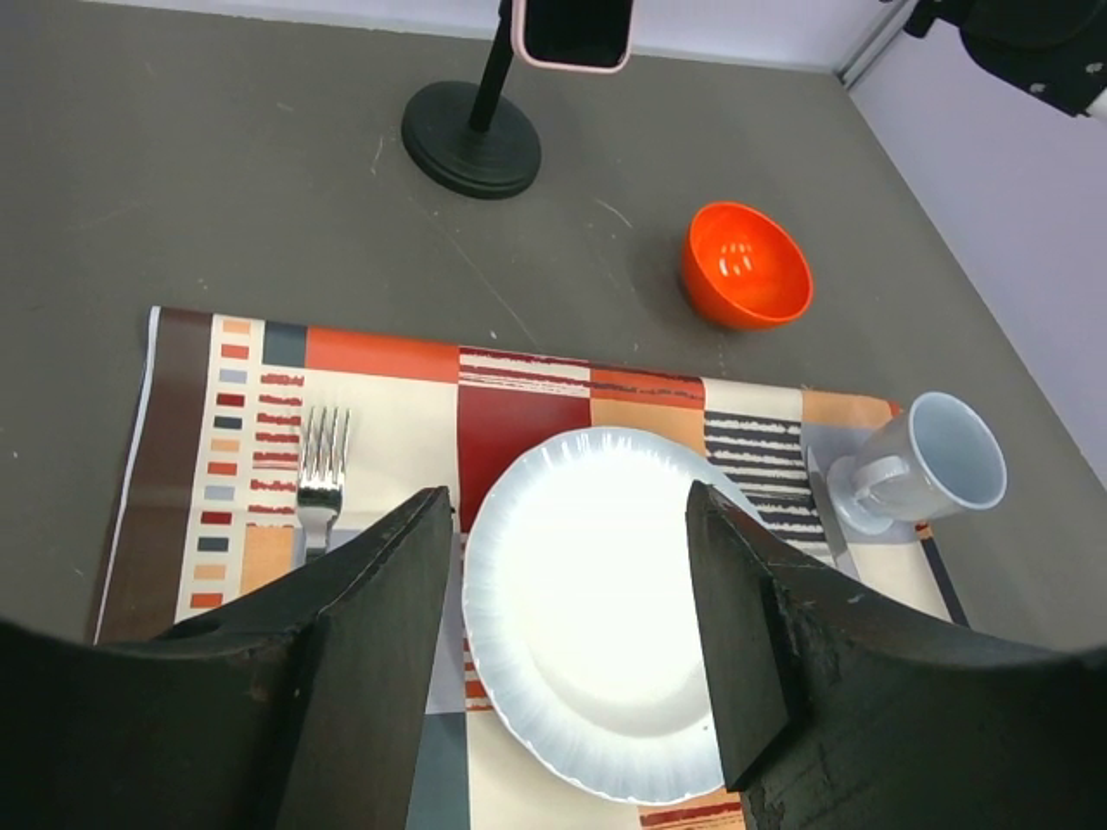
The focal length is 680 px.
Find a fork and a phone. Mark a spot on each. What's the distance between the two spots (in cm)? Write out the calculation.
Fork: pixel (324, 472), depth ≈ 38.0 cm
Phone: pixel (575, 31), depth ≈ 36.8 cm
Difference in the image plane ≈ 28.1 cm
Depth difference = 38.0 − 36.8 = 1.2 cm
Distance = √(difference in the image plane² + depth difference²) = √(28.1² + 1.2²) = 28.1 cm
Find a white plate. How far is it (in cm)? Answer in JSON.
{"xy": [597, 612], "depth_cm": 39.7}
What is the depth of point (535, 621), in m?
0.373
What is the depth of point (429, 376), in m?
0.426
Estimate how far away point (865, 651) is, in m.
0.062
